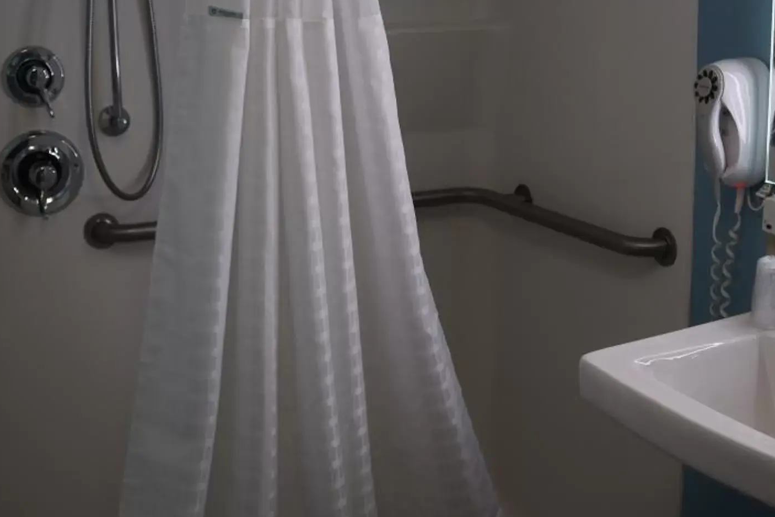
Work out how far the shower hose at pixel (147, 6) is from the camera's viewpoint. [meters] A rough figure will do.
2.37 m
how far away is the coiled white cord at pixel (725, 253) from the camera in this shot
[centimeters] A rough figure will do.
214 cm
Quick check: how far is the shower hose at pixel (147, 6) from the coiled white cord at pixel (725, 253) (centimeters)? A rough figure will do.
108 cm
